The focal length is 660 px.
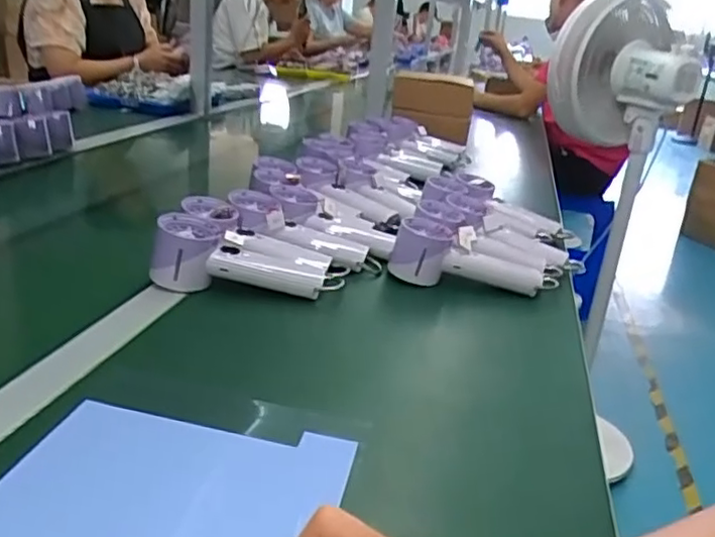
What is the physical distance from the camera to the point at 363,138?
122.0 centimetres

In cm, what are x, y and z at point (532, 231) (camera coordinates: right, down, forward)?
(24.6, -5.2, 92.2)

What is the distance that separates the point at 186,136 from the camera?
1.58 metres

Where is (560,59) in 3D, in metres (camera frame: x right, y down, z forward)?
(0.424, -0.437, 1.373)

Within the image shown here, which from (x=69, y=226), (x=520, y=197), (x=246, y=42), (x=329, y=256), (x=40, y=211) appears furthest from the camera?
(x=246, y=42)

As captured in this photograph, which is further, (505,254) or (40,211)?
(40,211)

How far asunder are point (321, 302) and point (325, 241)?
114 mm

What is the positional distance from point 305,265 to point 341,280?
41mm

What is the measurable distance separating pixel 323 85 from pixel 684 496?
1863mm

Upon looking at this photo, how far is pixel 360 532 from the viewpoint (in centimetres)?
25.6

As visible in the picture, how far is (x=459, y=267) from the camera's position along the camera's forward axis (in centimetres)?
74.5

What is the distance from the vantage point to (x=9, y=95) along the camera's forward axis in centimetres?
127.5

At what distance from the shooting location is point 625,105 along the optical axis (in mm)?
1460

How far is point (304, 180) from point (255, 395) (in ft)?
1.47

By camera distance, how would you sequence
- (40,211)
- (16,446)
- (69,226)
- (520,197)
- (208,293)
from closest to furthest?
(16,446)
(208,293)
(69,226)
(40,211)
(520,197)

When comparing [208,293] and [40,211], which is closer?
[208,293]

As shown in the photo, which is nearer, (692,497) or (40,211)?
(40,211)

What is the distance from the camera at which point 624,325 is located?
2.44 m

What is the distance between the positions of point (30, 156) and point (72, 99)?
44.6cm

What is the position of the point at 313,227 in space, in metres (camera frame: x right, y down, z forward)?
(-0.053, -0.049, 0.781)

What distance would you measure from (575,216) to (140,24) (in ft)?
5.10

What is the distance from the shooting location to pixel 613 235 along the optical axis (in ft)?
4.62

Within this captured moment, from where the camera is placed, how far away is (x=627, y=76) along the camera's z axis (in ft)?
4.71
